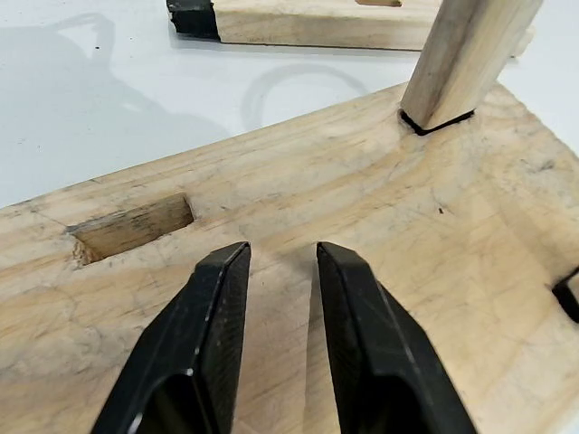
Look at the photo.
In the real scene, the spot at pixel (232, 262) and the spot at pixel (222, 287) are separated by one centimetre, point to point.
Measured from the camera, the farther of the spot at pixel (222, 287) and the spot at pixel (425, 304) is the spot at pixel (425, 304).
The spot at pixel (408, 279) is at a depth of nine centimetres.
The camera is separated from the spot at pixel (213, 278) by seven centimetres.
